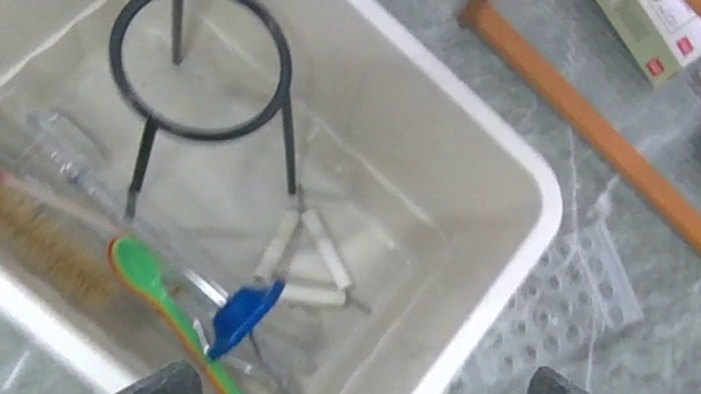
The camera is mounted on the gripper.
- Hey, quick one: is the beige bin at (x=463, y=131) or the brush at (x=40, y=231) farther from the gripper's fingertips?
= brush
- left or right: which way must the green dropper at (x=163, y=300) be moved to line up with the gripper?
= right
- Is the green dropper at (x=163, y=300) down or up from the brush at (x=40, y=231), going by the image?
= down
